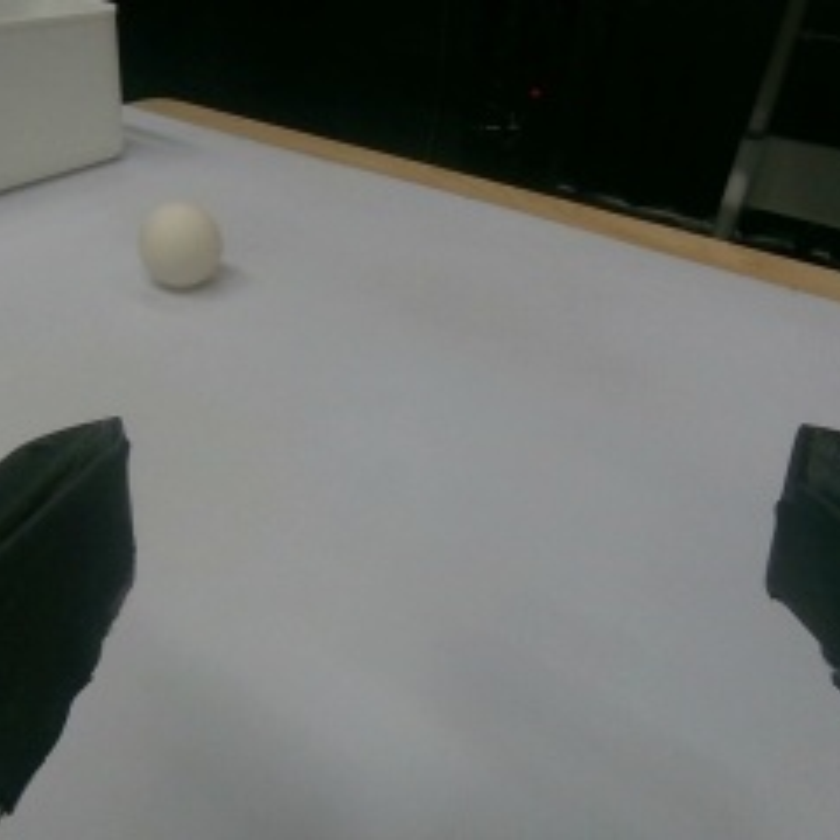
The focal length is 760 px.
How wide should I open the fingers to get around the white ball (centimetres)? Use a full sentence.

The real width of the white ball is roughly 3.7 centimeters.

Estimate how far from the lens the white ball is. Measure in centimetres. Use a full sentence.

The estimated depth of the white ball from the camera is 35.0 centimeters.

